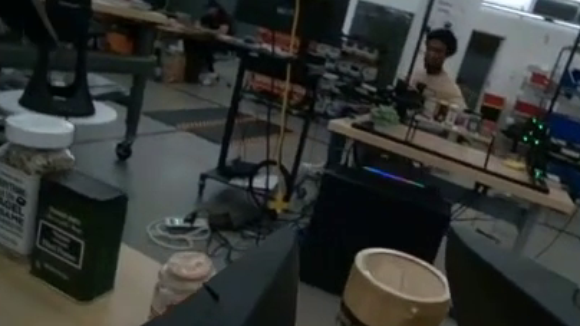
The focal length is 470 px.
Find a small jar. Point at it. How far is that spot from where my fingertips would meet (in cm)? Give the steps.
Where the fingertips would meet: at (372, 243), depth ≈ 10.9 cm
Small jar: at (33, 155), depth ≈ 33.5 cm
Ahead = object depth - fingertip depth = 33.5 - 10.9 = 22.6 cm
Right of the fingertips ≈ -22.3 cm
Down from the fingertips ≈ -2.4 cm
Distance = sqrt(ahead^2 + right^2 + down^2) = sqrt(22.6^2 + (-22.3)^2 + (-2.4)^2) = 31.8 cm
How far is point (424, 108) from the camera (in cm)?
243.8
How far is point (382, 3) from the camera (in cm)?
516.8
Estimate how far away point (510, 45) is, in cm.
506.9
